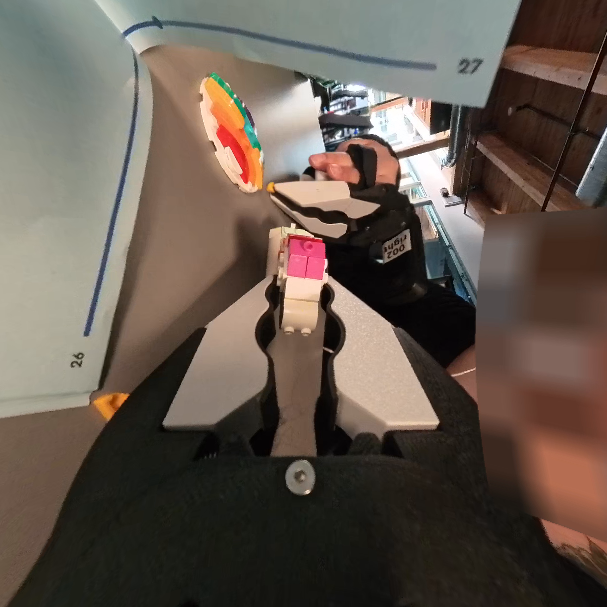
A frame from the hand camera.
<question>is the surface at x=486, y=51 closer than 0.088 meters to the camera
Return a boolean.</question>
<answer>True</answer>
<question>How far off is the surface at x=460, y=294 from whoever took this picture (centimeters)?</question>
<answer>459.5</answer>
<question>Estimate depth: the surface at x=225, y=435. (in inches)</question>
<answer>2.5</answer>
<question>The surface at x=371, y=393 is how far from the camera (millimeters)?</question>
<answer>71</answer>
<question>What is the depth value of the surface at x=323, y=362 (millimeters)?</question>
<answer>335</answer>
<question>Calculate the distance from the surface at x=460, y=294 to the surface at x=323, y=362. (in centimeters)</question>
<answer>511.0</answer>
